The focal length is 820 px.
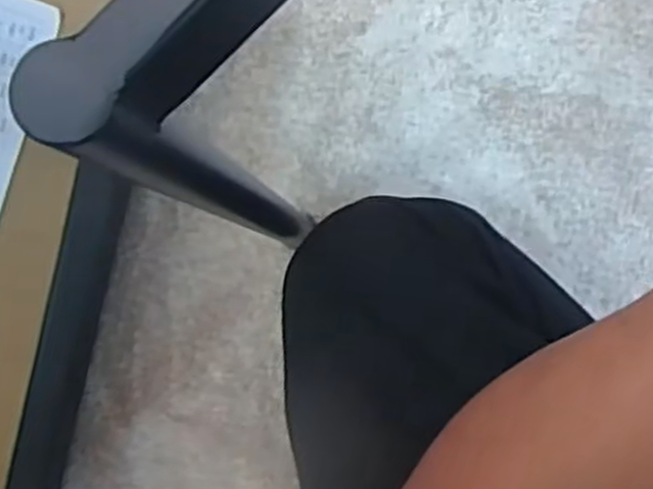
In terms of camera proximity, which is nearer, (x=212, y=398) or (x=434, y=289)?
(x=434, y=289)

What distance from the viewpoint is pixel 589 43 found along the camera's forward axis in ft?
1.76

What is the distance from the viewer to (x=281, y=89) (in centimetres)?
57.0

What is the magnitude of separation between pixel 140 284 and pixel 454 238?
0.24m

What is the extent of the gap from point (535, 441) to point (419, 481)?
0.06 metres

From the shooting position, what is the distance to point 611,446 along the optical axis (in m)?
0.31

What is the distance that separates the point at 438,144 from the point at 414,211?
0.425 feet

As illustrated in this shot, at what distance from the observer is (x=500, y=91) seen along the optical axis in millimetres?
545

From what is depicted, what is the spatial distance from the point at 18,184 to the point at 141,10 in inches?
15.28

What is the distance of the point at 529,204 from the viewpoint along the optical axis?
543 mm

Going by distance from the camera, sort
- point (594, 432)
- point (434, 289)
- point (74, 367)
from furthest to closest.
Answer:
point (74, 367), point (434, 289), point (594, 432)

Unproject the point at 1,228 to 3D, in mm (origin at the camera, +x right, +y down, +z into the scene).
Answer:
(-201, -9, 522)

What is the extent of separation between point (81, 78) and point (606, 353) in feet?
0.74

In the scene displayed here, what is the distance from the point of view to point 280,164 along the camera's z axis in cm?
57.1

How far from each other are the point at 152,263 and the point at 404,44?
8.91 inches

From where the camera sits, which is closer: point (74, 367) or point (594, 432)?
point (594, 432)

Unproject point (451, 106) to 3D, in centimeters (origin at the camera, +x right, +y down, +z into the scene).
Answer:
(8.3, -9.1, 55.0)

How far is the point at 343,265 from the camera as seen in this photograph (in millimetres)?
442

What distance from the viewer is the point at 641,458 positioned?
303 millimetres

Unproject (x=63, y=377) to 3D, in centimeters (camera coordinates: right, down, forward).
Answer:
(-16.7, 8.5, 52.7)

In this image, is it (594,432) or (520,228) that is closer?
(594,432)

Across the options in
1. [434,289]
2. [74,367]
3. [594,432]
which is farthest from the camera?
[74,367]

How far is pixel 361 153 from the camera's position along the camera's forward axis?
56.2 centimetres
